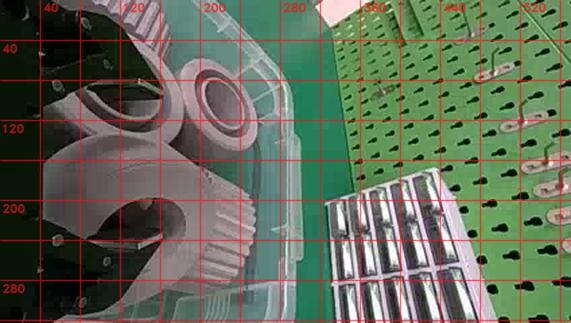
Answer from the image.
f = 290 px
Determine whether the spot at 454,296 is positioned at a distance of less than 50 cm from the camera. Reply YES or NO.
YES
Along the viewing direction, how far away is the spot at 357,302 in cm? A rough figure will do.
48 cm
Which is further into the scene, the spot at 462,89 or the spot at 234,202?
the spot at 462,89
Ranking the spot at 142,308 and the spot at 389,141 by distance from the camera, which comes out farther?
the spot at 389,141
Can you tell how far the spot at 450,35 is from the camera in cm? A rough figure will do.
79 cm
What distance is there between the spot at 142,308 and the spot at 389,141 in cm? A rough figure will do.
67 cm
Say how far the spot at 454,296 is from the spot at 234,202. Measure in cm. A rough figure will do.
35 cm
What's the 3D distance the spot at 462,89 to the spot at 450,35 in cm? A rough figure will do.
20 cm
